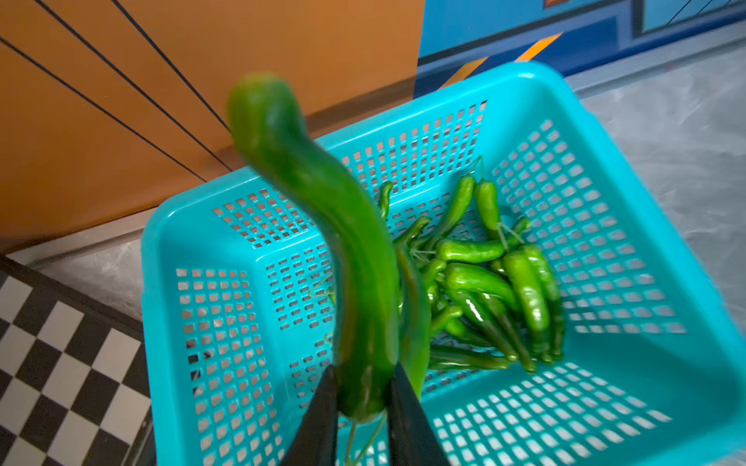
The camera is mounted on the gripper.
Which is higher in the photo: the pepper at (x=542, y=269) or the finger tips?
The pepper at (x=542, y=269).
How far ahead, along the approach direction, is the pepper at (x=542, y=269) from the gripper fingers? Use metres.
0.134 m.
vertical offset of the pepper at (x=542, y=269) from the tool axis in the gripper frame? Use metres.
0.049 m down.
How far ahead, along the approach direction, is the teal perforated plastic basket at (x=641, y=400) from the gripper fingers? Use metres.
0.046 m.
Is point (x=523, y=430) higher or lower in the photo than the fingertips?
Lower.
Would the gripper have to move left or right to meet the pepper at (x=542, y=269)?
Right.
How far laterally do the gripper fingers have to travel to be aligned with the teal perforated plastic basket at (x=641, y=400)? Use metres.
0.188 m right.
